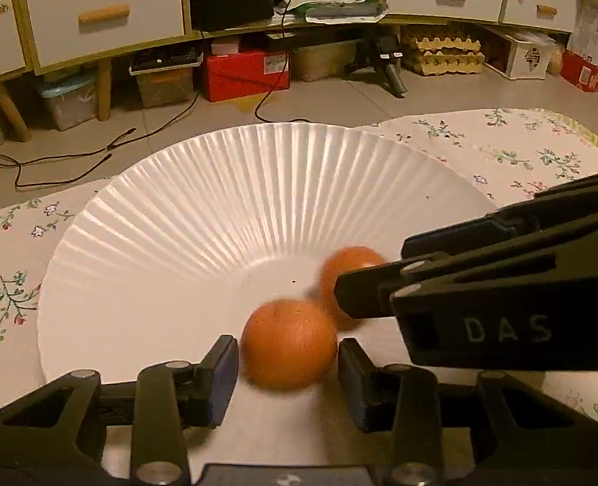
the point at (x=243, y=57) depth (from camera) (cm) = 103.3
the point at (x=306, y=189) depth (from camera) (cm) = 23.3
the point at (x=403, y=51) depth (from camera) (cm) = 125.8
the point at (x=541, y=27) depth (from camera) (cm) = 128.0
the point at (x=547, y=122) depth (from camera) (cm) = 35.8
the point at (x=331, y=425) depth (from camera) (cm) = 14.7
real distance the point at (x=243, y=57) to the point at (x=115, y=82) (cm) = 34.6
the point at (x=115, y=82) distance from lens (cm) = 101.3
